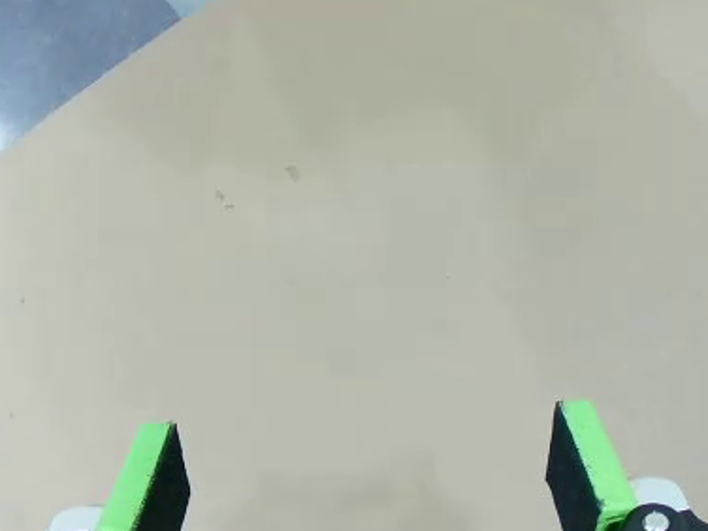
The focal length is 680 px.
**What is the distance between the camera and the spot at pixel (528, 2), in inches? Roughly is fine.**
20 inches

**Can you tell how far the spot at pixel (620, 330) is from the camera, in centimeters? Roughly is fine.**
43 centimeters

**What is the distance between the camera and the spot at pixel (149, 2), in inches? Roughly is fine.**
64 inches

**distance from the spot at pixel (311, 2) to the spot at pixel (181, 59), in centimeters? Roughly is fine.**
12 centimeters

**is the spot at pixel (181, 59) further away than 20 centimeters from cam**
yep

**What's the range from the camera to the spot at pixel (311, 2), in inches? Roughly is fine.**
21 inches

